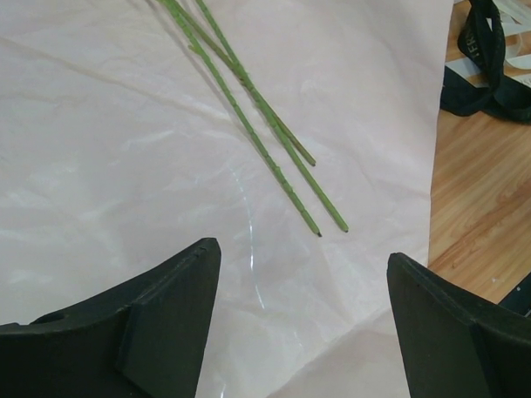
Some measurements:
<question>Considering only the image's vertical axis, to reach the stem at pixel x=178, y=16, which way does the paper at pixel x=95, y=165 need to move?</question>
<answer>up</answer>
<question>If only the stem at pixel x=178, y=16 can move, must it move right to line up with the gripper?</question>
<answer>Yep</answer>
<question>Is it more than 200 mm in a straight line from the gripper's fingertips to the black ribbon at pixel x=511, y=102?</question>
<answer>Yep</answer>
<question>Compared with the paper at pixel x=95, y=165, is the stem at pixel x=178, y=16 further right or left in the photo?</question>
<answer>right</answer>
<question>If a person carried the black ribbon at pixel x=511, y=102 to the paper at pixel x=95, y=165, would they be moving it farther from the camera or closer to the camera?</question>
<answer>closer</answer>
